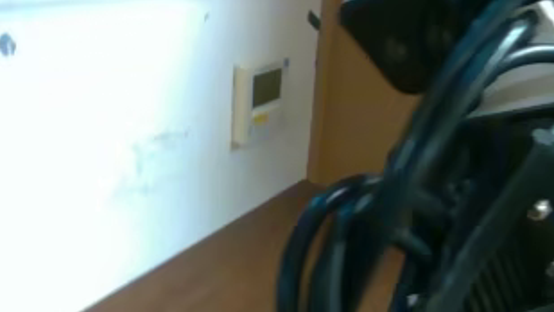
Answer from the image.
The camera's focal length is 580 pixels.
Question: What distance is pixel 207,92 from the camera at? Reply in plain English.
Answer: I'd estimate 0.857 m.

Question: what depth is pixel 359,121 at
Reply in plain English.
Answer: Roughly 1.081 m from the viewpoint.

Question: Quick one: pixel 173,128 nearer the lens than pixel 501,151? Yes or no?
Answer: No

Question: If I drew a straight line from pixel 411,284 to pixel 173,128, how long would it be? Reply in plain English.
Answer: I get 0.682 m.

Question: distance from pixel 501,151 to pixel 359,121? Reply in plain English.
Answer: Somewhere around 0.918 m.

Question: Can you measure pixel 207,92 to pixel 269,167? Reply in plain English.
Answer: approx 0.232 m

